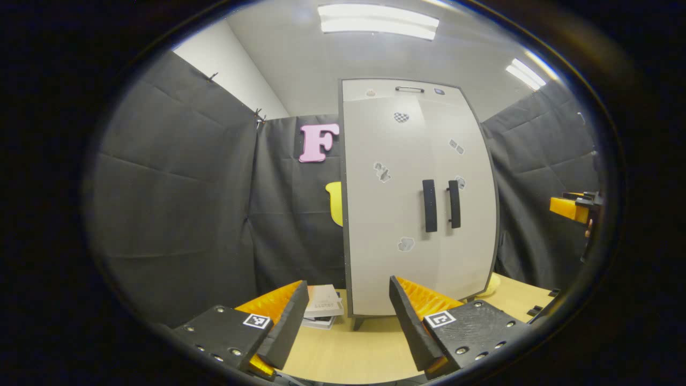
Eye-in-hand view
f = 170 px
### Let me know the depth of pixel (270,228). (in centimetres) Tell me briefly.
Roughly 107.0 cm from the viewpoint.

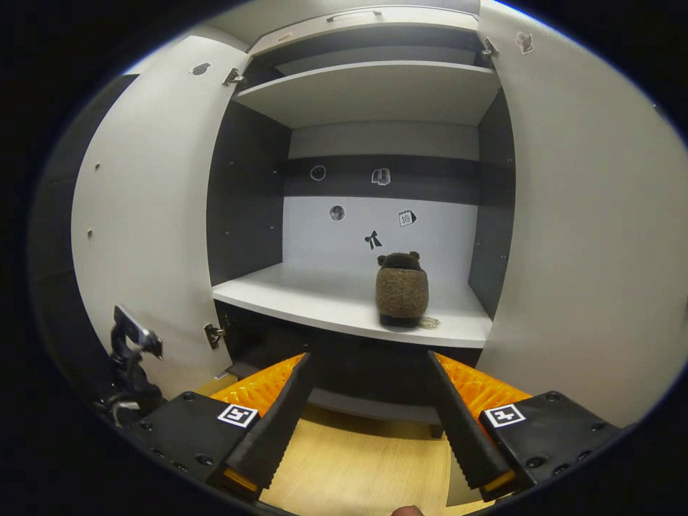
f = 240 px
### Let me know the depth of pixel (181,236). (in centimetres) Tell me briefly.
Roughly 30.6 cm from the viewpoint.

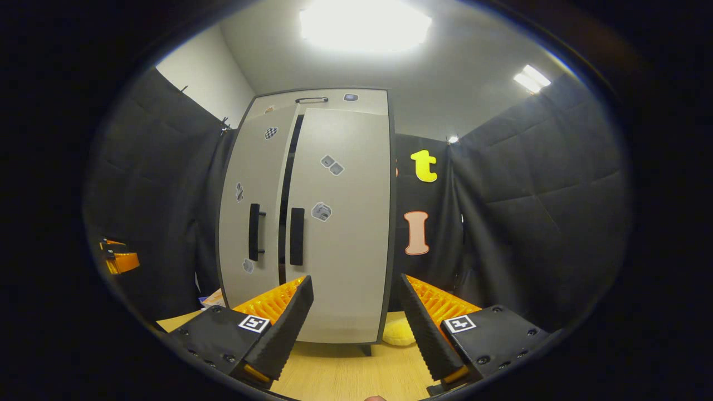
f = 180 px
### Let me know the depth of pixel (366,340). (in centimetres) Tell me briefly.
Roughly 39.7 cm from the viewpoint.

